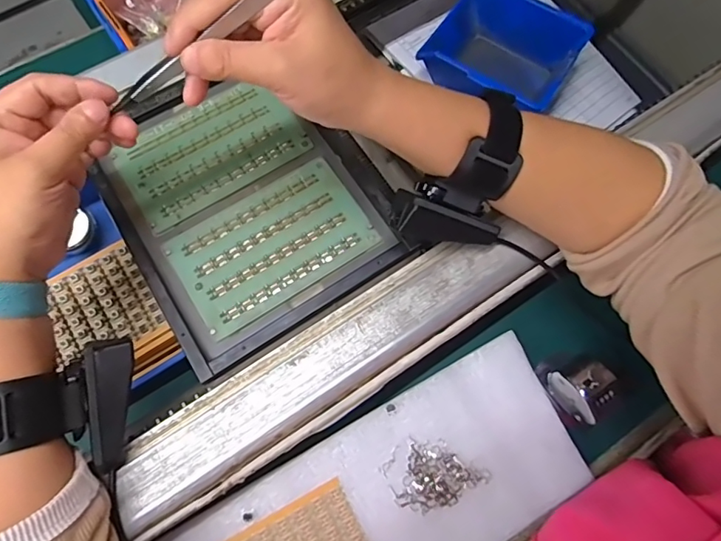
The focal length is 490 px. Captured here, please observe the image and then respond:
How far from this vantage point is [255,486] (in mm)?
356

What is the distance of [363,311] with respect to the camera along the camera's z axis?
0.341m

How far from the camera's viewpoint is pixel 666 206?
0.964 ft

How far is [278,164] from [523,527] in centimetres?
32.2

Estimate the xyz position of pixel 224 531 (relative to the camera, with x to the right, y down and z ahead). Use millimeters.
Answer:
(-94, 178, 347)

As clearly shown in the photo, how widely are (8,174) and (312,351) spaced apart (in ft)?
0.653

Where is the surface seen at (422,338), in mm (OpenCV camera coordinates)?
(41, 45, 340)

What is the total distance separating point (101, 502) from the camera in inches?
10.84

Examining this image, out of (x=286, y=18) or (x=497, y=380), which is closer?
(x=286, y=18)

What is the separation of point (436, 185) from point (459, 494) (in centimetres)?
22.1

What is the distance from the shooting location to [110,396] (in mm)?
293

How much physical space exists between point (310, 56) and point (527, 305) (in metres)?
0.290

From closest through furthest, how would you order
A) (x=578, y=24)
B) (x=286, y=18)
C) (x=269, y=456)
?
(x=286, y=18) → (x=269, y=456) → (x=578, y=24)

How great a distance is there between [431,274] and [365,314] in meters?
0.055

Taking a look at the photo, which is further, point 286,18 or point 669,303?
point 669,303

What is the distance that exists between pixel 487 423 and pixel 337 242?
0.577 feet

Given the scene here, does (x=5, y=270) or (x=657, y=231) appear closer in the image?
(x=5, y=270)

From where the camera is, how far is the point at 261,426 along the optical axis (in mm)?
315

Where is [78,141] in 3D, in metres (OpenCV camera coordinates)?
(-0.153, -0.070, 0.258)

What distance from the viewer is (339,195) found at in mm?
375

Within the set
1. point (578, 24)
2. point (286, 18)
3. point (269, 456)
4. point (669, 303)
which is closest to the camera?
point (286, 18)

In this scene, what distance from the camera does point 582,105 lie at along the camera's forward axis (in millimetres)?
531

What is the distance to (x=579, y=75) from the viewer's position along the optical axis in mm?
543
